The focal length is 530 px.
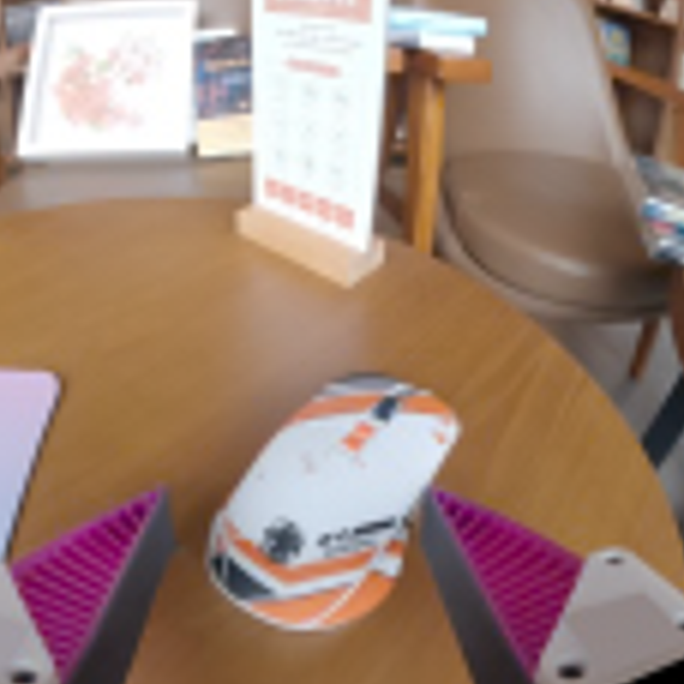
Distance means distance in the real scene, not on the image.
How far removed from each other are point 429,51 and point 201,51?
0.393 metres

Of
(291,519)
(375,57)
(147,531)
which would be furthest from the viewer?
(375,57)

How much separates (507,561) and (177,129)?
79.0 centimetres

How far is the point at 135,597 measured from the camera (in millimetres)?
109

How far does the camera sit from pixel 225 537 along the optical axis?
6.24 inches

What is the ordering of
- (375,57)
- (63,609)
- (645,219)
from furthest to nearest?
(645,219), (375,57), (63,609)

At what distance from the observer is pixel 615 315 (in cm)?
62.0

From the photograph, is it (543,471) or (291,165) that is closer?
(543,471)

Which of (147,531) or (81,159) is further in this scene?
(81,159)

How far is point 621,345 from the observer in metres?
1.159

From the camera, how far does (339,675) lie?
155 millimetres

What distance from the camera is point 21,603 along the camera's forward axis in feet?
0.270

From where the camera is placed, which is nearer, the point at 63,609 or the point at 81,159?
the point at 63,609

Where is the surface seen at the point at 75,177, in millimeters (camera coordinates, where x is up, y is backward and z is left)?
(237, -670, 388)

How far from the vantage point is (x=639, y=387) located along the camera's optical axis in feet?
3.437

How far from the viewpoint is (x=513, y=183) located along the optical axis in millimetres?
757

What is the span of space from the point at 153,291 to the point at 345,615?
23.2 cm

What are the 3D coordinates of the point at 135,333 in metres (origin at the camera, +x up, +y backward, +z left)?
(0.004, -0.280, 0.116)

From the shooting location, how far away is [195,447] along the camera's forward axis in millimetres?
227

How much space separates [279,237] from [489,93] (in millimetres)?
696

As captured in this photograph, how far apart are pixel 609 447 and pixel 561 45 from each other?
923 millimetres

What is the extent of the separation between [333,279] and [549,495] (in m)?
0.190

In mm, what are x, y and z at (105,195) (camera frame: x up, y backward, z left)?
(192, -626, 312)
